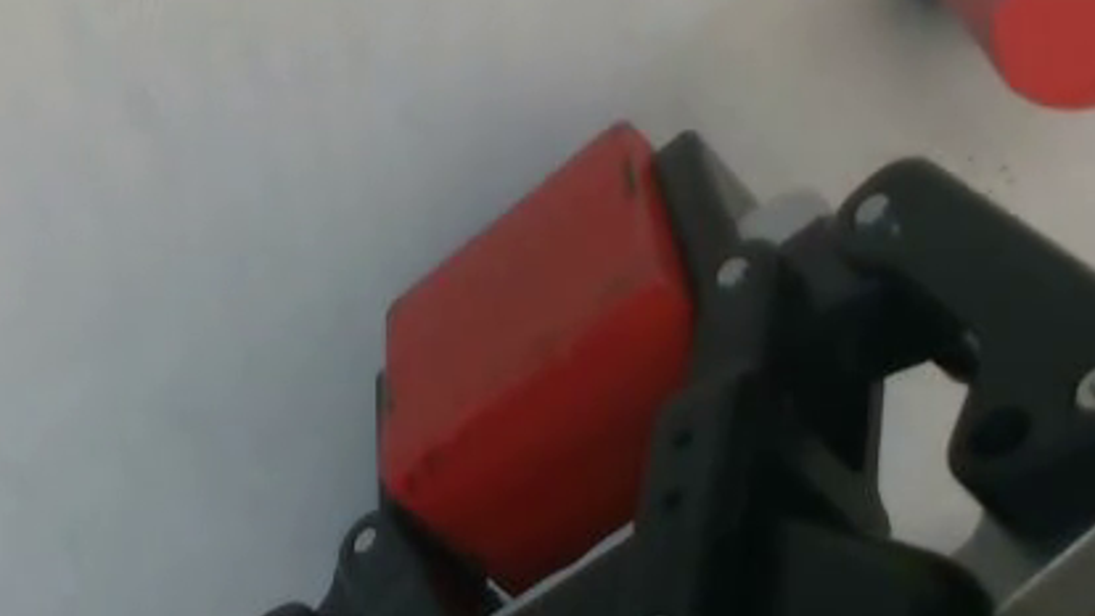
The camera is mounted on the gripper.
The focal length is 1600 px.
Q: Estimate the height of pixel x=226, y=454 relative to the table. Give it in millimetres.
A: Its height is 0 mm.
